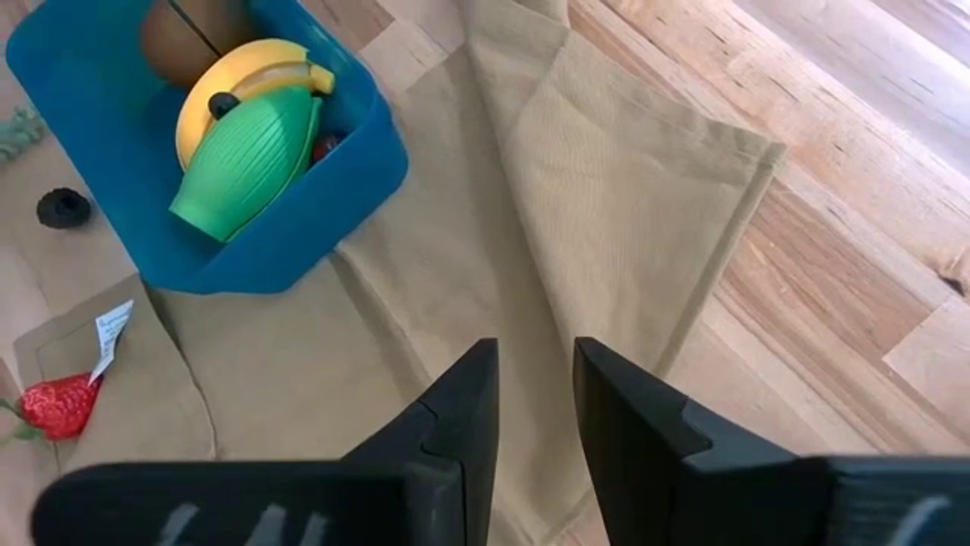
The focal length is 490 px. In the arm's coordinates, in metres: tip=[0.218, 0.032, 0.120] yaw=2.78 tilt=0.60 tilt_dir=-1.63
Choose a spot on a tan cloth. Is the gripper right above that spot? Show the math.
Tan cloth: pixel (550, 237)
Where the gripper would land: (571, 368)
Gap right in the image ≈ -0.008 m
Gap up in the image ≈ 0.061 m
Image right, in the arm's axes = (cos(yaw), sin(yaw)) = (cos(2.78), sin(2.78)) = (-0.935, 0.354)
Image up, in the arm's axes = (-sin(yaw), cos(yaw)) = (-0.354, -0.935)
Move = gap right × image right + gap up × image up = -0.008 × (-0.935, 0.354) + 0.061 × (-0.354, -0.935) = (-0.014, -0.060) m
Goal = tip + move = (0.218, 0.032) + (-0.014, -0.060) = (0.204, -0.028) m
Length of the move = √((-0.014)² + (-0.060)²) = 0.062 m
Lined up (within 0.02 m)? 0.062 ≥ 0.02, so no
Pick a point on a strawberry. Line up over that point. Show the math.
Strawberry: pixel (55, 404)
Where the gripper would land: (571, 368)
Gap right in the image ≈ -0.259 m
Gap up in the image ≈ -0.019 m
Image right, in the arm's axes = (cos(yaw), sin(yaw)) = (cos(2.78), sin(2.78)) = (-0.935, 0.354)
Image up, in the arm's axes = (-sin(yaw), cos(yaw)) = (-0.354, -0.935)
Move = gap right × image right + gap up × image up = -0.259 × (-0.935, 0.354) + (-0.019) × (-0.354, -0.935) = (0.249, -0.074) m
Goal = tip + move = (0.218, 0.032) + (0.249, -0.074) = (0.467, -0.042) m
Length of the move = √(0.249² + (-0.074)²) = 0.260 m
Lined up before the move (within 0.02 m)? 0.260 ≥ 0.02, so no
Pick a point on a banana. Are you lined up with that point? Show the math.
Banana: pixel (267, 65)
Where the gripper would land: (571, 368)
Gap right in the image ≈ -0.155 m
Gap up in the image ≈ 0.157 m
Image right, in the arm's axes = (cos(yaw), sin(yaw)) = (cos(2.78), sin(2.78)) = (-0.935, 0.354)
Image up, in the arm's axes = (-sin(yaw), cos(yaw)) = (-0.354, -0.935)
Move = gap right × image right + gap up × image up = -0.155 × (-0.935, 0.354) + 0.157 × (-0.354, -0.935) = (0.089, -0.202) m
Goal = tip + move = (0.218, 0.032) + (0.089, -0.202) = (0.307, -0.170) m
Length of the move = √(0.089² + (-0.202)²) = 0.221 m
Lined up (within 0.02 m)? 0.221 ≥ 0.02, so no
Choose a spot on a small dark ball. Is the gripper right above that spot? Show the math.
Small dark ball: pixel (62, 205)
Where the gripper would land: (571, 368)
Gap right in the image ≈ -0.291 m
Gap up in the image ≈ 0.093 m
Image right, in the arm's axes = (cos(yaw), sin(yaw)) = (cos(2.78), sin(2.78)) = (-0.935, 0.354)
Image up, in the arm's axes = (-sin(yaw), cos(yaw)) = (-0.354, -0.935)
Move = gap right × image right + gap up × image up = -0.291 × (-0.935, 0.354) + 0.093 × (-0.354, -0.935) = (0.239, -0.190) m
Goal = tip + move = (0.218, 0.032) + (0.239, -0.190) = (0.457, -0.158) m
Length of the move = √(0.239² + (-0.190)²) = 0.305 m
Lined up (within 0.02 m)? 0.305 ≥ 0.02, so no
